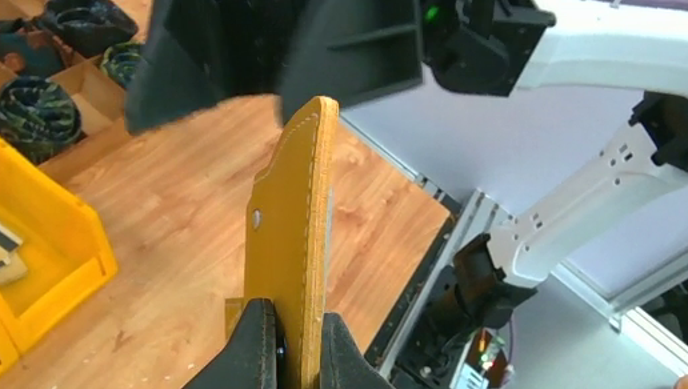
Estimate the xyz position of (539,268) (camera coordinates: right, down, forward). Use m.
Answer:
(0.203, 0.078, 0.611)

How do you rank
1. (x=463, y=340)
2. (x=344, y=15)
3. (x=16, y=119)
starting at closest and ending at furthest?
(x=344, y=15) < (x=16, y=119) < (x=463, y=340)

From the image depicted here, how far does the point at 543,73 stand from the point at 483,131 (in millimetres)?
564

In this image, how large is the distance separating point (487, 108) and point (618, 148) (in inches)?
15.40

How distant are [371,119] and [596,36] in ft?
2.11

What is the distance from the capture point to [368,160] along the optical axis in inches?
35.04

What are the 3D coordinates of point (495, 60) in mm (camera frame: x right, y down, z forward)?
(89, -79, 355)

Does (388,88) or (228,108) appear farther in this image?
(228,108)

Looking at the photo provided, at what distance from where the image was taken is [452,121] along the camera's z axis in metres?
0.95

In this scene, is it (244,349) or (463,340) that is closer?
(244,349)

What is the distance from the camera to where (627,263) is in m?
0.93

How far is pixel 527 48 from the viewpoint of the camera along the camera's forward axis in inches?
14.46

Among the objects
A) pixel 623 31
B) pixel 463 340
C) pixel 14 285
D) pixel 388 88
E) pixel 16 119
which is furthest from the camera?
pixel 463 340

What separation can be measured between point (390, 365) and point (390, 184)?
306 mm

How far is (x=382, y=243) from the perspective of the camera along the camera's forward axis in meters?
0.79

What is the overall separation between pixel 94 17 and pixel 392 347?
52.8cm

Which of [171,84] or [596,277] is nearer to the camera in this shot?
[171,84]

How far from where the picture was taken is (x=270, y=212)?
0.13m

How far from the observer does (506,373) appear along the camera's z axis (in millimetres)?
735

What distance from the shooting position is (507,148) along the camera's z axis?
937mm

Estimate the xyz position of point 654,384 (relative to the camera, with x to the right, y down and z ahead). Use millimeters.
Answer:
(474, 292, 889)

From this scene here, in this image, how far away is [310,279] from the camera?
10.9 cm

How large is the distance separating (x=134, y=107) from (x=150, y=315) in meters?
0.37
